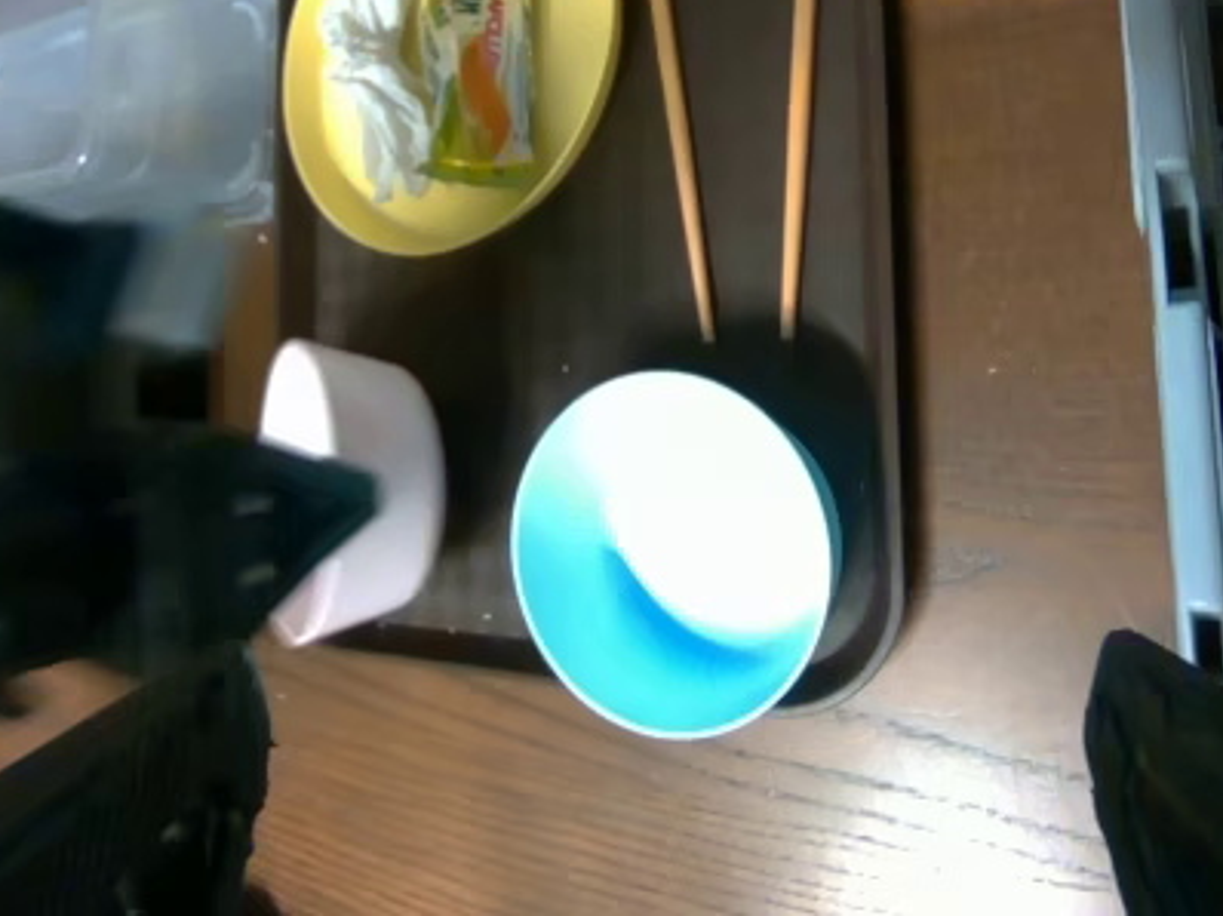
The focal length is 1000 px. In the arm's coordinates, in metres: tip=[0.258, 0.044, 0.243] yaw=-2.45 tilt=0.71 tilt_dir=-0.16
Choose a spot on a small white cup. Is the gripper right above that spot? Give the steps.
Small white cup: at (348, 413)
Going straight down, the gripper lands at: (1052, 528)
Offset right in the image ≈ -0.240 m
Offset up in the image ≈ 0.036 m
Image right, in the arm's axes = (cos(yaw), sin(yaw)) = (cos(-2.45), sin(-2.45)) = (-0.770, -0.638)
Image up, in the arm's axes = (-sin(yaw), cos(yaw)) = (0.638, -0.770)
Move = offset right × image right + offset up × image up = -0.240 × (-0.770, -0.638) + 0.036 × (0.638, -0.770) = (0.208, 0.125) m
Target = tip + move = (0.258, 0.044) + (0.208, 0.125) = (0.466, 0.169) m
Distance to move = √(0.208² + 0.125²) = 0.243 m
Lined up (within 0.02 m)? 0.243 ≥ 0.02, so no
